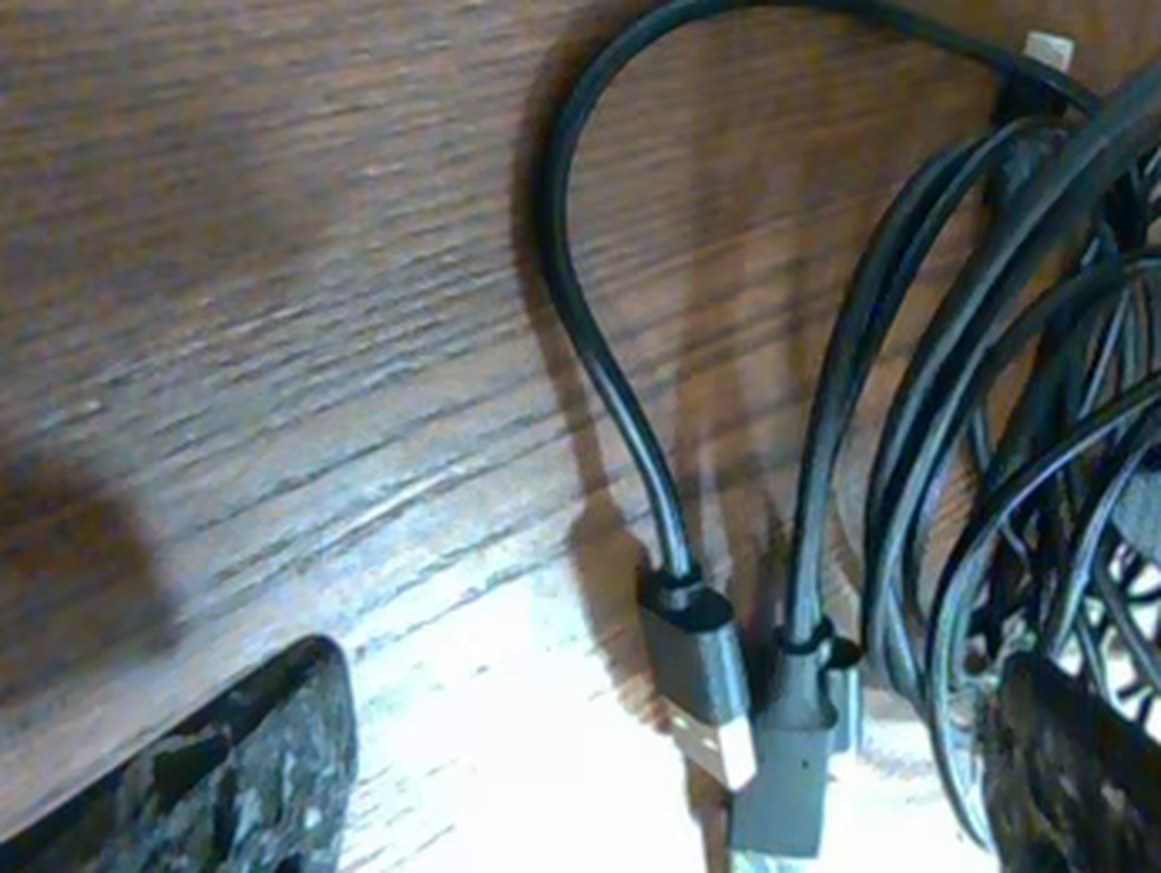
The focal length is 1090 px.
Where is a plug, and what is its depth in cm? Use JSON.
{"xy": [686, 616], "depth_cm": 13.8}
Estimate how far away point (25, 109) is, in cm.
8.3
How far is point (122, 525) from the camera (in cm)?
9.4
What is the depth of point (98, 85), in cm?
8.7
